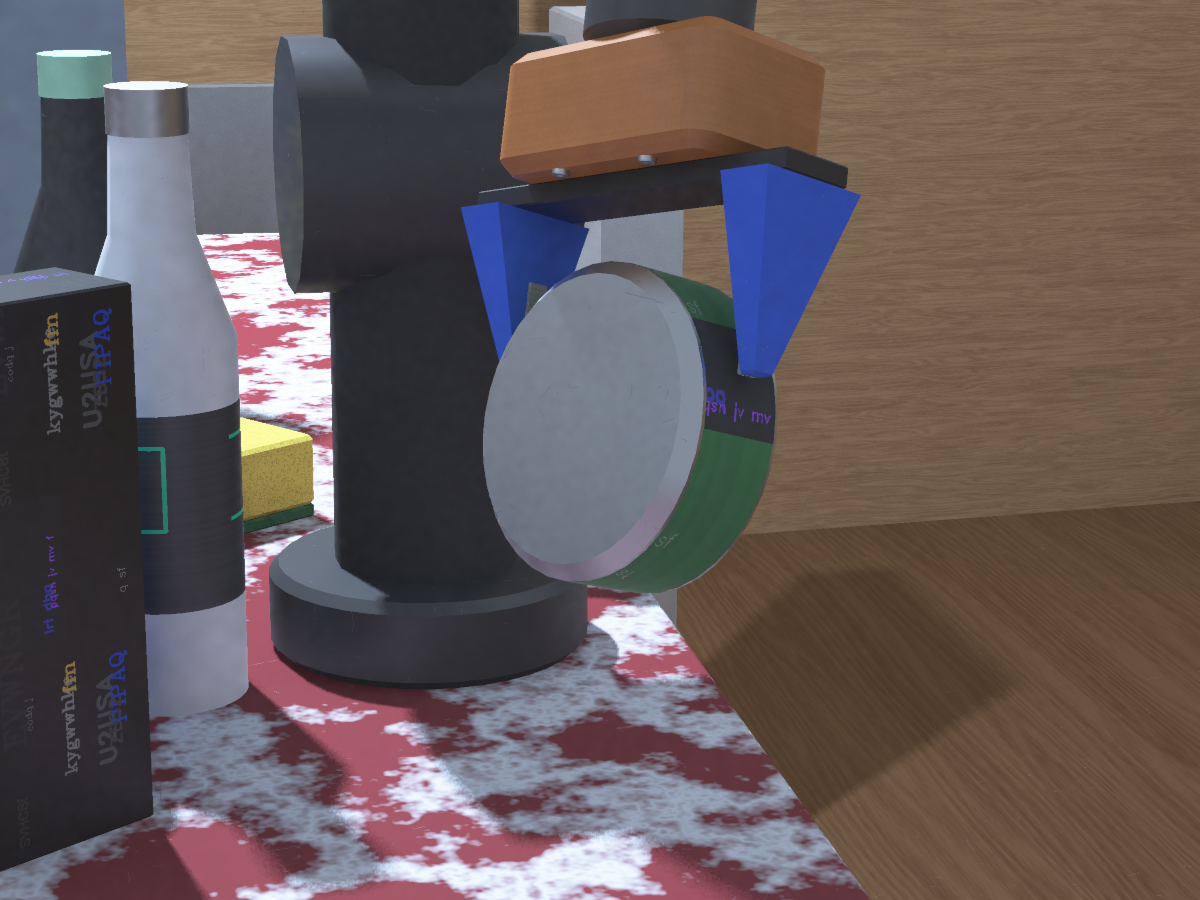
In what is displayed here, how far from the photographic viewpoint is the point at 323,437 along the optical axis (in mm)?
1298

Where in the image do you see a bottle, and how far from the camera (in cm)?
(178, 406), 86.2 cm

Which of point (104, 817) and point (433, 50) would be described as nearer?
point (104, 817)

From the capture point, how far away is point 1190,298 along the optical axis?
428.0 centimetres

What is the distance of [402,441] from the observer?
0.919 m

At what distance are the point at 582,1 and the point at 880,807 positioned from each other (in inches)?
58.93

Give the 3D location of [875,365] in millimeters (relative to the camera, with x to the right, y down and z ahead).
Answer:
(479, -147, 4145)

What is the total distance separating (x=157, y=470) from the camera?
34.08 inches

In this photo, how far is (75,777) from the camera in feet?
2.532

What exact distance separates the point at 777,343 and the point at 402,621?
0.345 metres

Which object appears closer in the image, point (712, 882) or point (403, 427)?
point (712, 882)

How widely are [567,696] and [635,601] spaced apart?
0.393ft

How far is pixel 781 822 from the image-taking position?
2.622ft

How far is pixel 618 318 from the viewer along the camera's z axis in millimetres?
615

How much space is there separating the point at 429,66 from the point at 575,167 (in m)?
0.264

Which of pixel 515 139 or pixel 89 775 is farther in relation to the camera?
pixel 89 775

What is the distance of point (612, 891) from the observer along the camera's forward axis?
2.448 ft

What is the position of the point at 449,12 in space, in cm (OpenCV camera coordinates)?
(-5.6, -16.2, 88.3)
